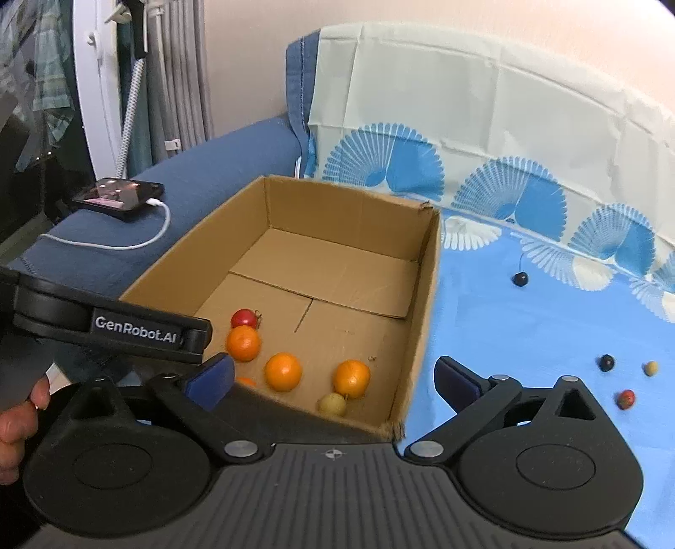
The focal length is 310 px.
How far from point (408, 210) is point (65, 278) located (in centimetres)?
45.3

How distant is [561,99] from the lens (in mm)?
443

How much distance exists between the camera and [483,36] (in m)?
0.452

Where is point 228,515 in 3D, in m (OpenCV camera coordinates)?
(-0.017, 0.037, 0.038)

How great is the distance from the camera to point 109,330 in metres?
0.103

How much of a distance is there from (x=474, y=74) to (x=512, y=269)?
40.3 centimetres

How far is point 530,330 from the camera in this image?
1.354 feet

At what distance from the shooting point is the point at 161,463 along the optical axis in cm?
4.7

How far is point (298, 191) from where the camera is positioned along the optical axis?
48.0 cm

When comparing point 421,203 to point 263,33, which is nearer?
point 421,203

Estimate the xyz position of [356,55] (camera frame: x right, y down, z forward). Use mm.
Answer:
(47, -495, 556)

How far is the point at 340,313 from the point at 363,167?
395 mm

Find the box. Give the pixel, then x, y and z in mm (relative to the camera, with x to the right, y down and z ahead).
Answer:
[426, 295], at (91, 12, 305)

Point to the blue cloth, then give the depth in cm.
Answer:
(527, 338), 40.2 cm

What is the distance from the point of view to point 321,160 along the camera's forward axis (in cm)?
68.1

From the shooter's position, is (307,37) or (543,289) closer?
(543,289)

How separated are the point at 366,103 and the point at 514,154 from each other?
1.087 ft

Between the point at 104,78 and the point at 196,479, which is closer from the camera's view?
the point at 196,479

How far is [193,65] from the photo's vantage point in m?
0.766
